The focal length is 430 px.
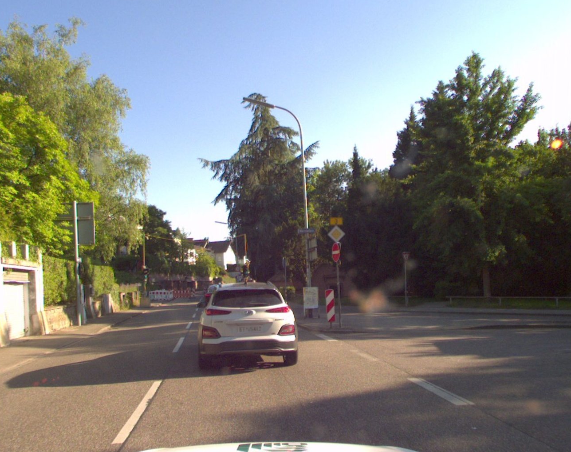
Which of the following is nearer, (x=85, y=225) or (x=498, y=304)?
(x=85, y=225)

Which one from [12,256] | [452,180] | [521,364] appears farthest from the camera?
[452,180]

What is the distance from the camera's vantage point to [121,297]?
31.1m

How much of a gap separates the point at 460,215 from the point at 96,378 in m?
22.7

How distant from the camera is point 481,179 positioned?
23391mm

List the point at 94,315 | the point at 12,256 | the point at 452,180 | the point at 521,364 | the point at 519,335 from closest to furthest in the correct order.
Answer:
1. the point at 521,364
2. the point at 519,335
3. the point at 12,256
4. the point at 94,315
5. the point at 452,180

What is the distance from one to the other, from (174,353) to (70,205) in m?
12.4

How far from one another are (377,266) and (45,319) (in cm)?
2009

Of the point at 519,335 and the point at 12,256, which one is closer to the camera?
the point at 519,335

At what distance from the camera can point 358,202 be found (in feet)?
97.0

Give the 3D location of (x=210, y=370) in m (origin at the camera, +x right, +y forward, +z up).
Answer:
(-1.31, 7.20, -2.48)

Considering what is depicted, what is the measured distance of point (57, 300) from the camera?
57.2 ft

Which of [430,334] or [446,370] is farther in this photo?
[430,334]

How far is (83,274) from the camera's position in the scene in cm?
2144

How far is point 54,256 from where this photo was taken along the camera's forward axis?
20834mm

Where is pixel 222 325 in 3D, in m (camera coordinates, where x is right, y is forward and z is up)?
(-1.05, 6.88, -1.61)

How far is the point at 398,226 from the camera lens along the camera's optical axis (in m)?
26.3

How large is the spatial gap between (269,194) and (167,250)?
2690 centimetres

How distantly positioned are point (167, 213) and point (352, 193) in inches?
1913

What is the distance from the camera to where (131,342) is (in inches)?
476

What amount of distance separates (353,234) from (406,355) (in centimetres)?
2004

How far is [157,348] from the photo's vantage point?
34.1ft

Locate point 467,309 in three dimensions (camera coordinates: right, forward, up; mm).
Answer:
(9546, 22766, -4379)
